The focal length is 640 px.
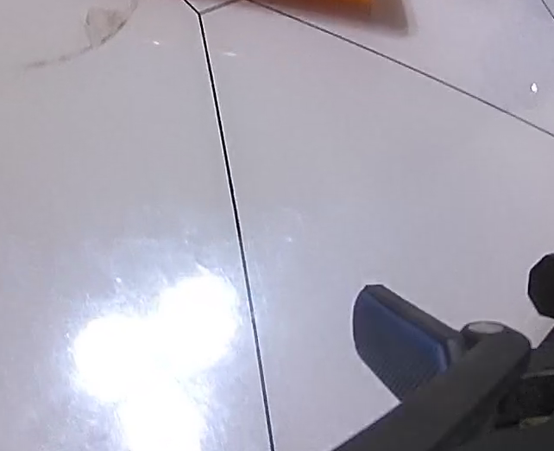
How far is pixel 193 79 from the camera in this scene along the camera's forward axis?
0.433 m

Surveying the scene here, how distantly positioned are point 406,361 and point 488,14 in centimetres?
54.0

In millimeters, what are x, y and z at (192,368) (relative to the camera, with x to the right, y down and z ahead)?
(-42, 75, 328)

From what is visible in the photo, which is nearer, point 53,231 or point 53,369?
point 53,369

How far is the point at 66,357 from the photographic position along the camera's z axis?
31.2 centimetres

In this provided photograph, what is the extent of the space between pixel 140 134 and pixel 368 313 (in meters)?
0.291

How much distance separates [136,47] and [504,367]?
1.302 ft

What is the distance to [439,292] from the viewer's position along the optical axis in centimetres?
39.4

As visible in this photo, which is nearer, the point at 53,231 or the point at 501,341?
the point at 501,341

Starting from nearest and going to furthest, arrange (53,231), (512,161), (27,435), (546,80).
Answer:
(27,435) → (53,231) → (512,161) → (546,80)

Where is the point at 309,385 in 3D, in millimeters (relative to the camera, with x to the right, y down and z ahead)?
(19, 86, 341)

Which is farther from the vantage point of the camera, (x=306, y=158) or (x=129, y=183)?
(x=306, y=158)

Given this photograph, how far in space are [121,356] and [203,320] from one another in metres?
0.049

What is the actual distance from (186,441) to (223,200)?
14.7 centimetres

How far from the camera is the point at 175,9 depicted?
0.465 meters

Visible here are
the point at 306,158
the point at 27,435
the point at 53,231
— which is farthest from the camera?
the point at 306,158

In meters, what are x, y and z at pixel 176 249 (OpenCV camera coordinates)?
(-0.056, 0.014, 0.361)

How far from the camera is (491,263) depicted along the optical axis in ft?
1.368

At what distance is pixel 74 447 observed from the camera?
291mm

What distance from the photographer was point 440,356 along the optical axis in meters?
0.105

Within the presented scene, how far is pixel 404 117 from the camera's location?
1.528 feet

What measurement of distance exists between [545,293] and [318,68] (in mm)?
318

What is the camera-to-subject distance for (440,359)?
0.105 meters
